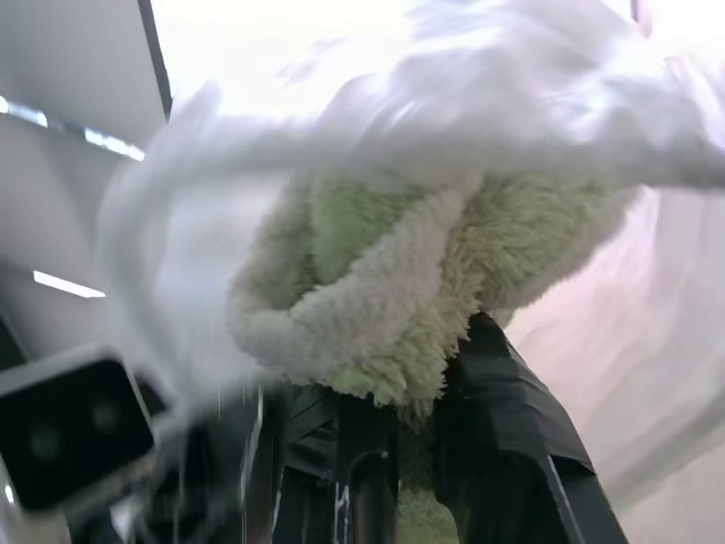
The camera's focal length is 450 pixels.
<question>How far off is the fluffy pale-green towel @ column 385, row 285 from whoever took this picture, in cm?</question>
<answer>6</answer>
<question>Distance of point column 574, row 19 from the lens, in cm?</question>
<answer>9</answer>
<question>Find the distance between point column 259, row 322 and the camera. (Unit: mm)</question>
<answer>66</answer>
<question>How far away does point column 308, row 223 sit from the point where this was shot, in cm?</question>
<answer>7</answer>
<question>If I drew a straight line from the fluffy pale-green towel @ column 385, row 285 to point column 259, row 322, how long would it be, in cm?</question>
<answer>2</answer>
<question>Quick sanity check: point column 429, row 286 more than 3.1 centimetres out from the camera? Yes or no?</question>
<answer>yes</answer>
